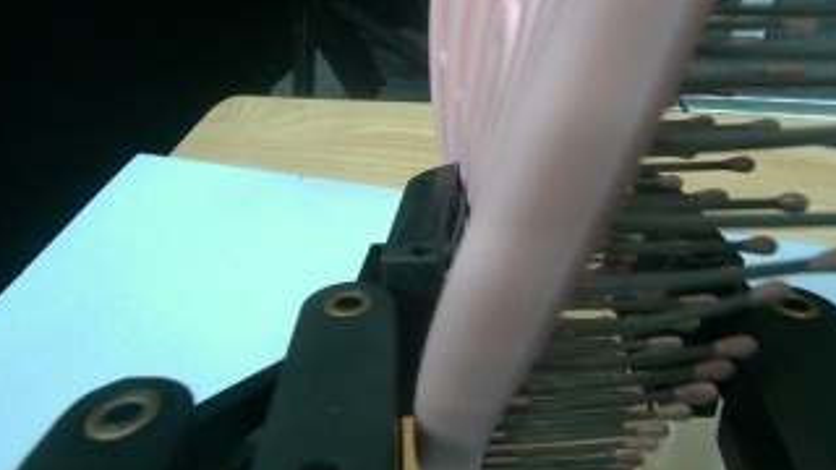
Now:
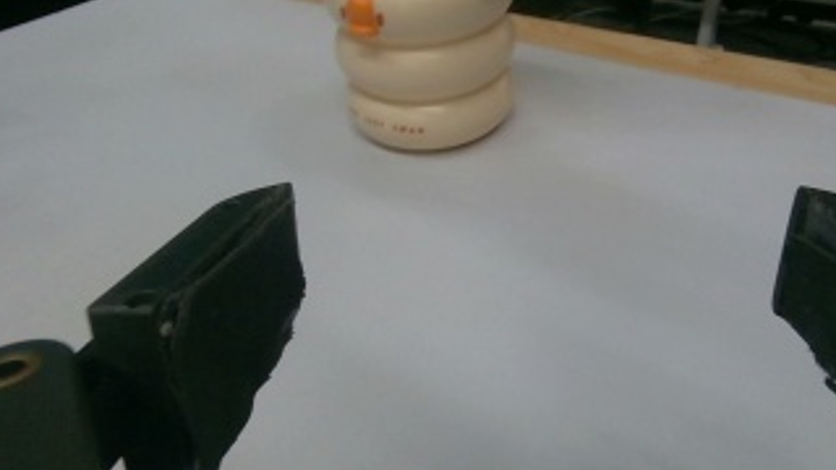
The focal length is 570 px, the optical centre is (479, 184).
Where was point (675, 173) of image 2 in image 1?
out of view
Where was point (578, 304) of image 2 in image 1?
out of view
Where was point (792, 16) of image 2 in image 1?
out of view
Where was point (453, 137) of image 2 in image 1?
out of view
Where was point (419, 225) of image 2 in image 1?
out of view
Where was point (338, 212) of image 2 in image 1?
out of view
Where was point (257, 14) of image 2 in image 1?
[253, 227]
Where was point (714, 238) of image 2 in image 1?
out of view
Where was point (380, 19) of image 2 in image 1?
out of view
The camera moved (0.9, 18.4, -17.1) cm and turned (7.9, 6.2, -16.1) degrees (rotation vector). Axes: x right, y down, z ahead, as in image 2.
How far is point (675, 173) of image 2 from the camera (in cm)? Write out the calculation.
In image 1: out of view, so can't triangulate
Depth ≈ 30.1 cm
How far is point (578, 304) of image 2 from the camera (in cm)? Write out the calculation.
In image 1: out of view, so can't triangulate
Depth ≈ 23.4 cm
